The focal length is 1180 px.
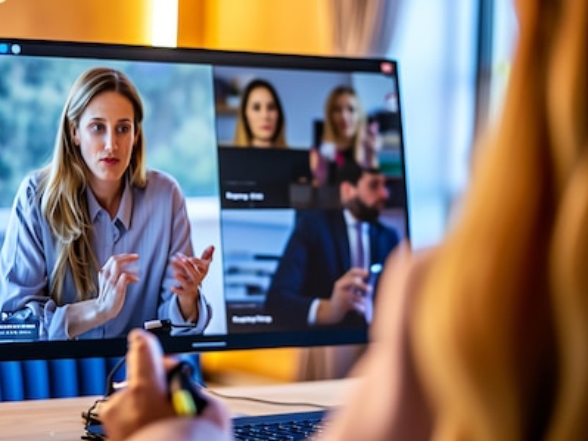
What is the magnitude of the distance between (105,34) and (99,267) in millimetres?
4104

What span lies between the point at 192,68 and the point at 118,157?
0.16 m

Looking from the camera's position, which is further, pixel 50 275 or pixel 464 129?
pixel 464 129

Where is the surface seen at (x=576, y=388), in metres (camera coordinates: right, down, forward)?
(0.14, 0.09, 0.61)

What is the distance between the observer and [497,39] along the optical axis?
4435mm

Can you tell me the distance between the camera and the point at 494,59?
14.6 feet

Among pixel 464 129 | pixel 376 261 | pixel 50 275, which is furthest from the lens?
pixel 464 129

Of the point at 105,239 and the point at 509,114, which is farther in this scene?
the point at 105,239

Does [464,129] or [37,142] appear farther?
[464,129]

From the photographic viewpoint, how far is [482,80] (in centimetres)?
447

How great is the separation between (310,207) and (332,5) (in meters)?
3.32

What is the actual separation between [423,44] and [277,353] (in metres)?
1.46

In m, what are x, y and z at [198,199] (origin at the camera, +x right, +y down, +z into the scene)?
(-0.12, -0.03, 1.47)

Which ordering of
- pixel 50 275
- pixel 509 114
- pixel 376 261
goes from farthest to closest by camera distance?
1. pixel 376 261
2. pixel 50 275
3. pixel 509 114

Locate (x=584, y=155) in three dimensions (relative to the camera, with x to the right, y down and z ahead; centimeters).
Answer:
(15, -3, 60)

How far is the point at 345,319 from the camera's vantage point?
5.21 ft

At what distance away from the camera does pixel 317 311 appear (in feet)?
5.12

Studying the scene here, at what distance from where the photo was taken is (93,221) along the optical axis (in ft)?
4.55

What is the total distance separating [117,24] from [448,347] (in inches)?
196

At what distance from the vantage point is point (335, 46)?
4724 millimetres

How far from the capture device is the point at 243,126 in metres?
1.51

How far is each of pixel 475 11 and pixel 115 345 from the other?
341 cm

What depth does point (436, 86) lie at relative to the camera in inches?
181
